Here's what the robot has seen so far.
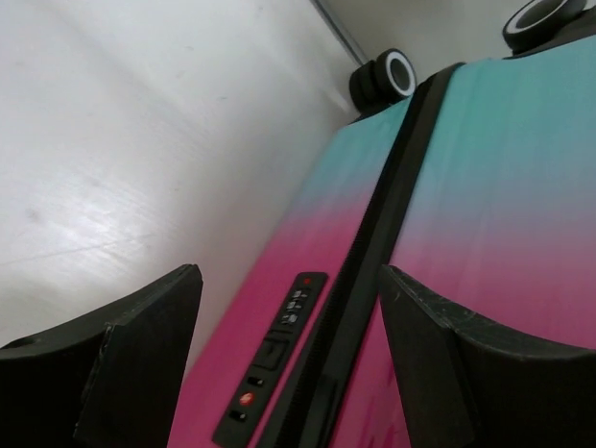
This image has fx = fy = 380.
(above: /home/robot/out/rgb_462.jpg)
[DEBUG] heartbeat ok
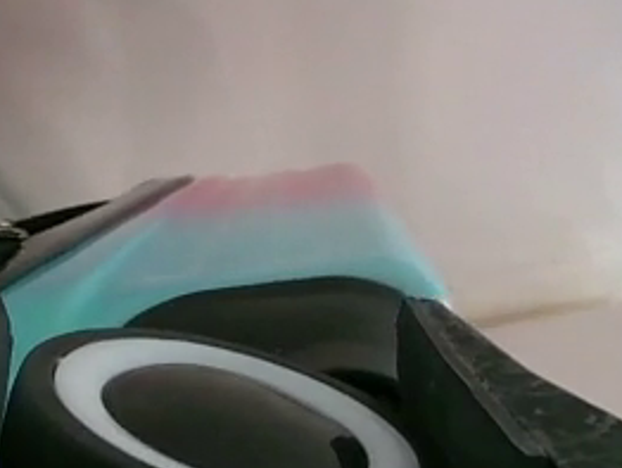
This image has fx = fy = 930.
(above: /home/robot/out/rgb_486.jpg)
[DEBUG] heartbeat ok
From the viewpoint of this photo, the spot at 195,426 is 4.7 in away.
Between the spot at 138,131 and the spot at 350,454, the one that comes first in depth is the spot at 350,454.
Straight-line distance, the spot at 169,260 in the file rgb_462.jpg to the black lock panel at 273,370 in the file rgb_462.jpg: 3.9 in.
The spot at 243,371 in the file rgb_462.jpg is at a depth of 8.0 in.
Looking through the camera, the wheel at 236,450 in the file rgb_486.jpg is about 4.6 in away.
